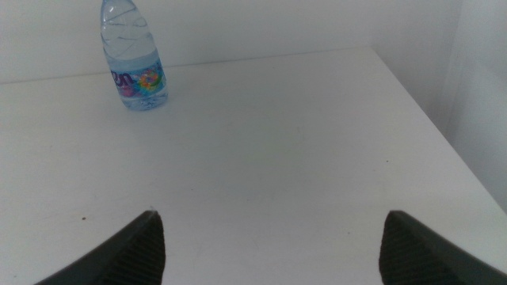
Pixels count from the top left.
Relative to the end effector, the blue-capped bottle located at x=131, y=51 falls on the left.
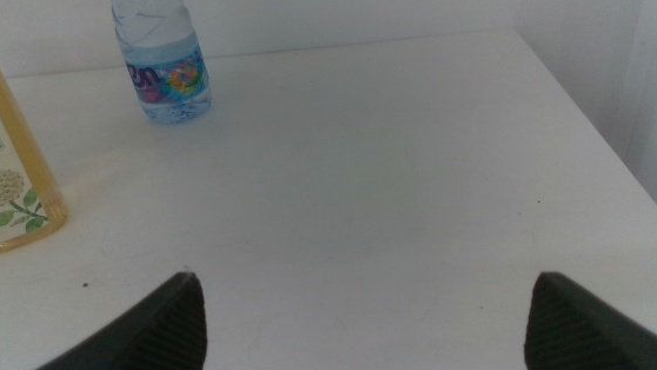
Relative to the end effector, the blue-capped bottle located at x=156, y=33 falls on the left.
